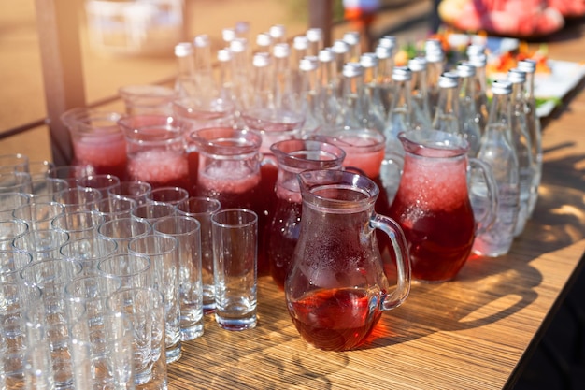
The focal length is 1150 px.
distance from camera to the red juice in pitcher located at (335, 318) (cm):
134
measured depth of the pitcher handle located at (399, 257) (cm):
134
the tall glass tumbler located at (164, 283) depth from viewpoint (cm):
132
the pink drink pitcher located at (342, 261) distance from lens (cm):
133
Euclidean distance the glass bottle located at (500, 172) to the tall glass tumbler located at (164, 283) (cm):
58
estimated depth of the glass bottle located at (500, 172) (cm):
166
